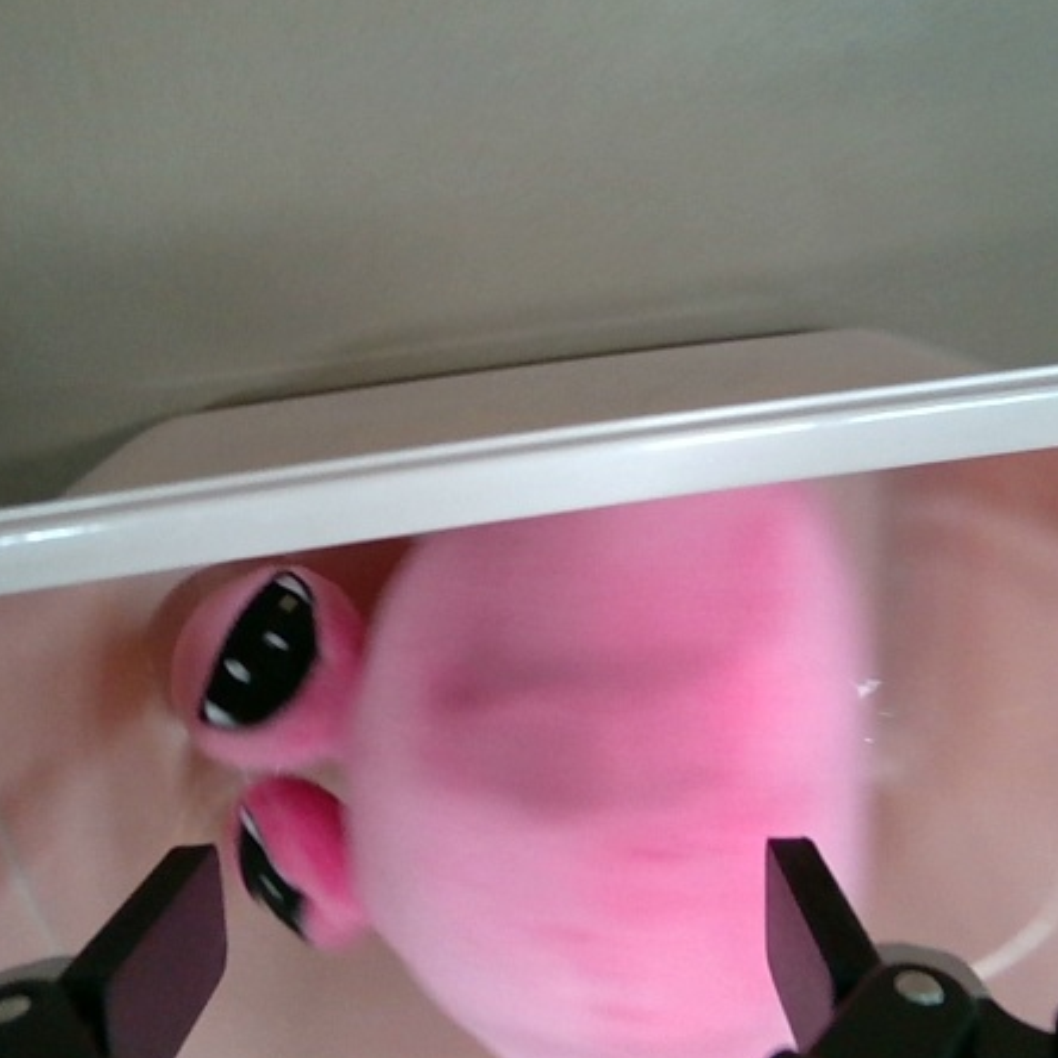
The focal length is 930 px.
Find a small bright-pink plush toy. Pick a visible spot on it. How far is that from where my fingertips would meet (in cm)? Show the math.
Where the fingertips would meet: at (497, 858), depth ≈ 16.4 cm
Small bright-pink plush toy: at (625, 756), depth ≈ 20.0 cm
Ahead = object depth - fingertip depth = 20.0 - 16.4 = 3.6 cm
Right of the fingertips ≈ 2.5 cm
Down from the fingertips ≈ -0.9 cm
Distance = √(ahead² + right² + down²) = √(3.6² + 2.5² + (-0.9)²) = 4.5 cm
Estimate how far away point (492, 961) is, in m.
0.204
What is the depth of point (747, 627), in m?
0.203
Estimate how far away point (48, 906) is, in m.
0.254
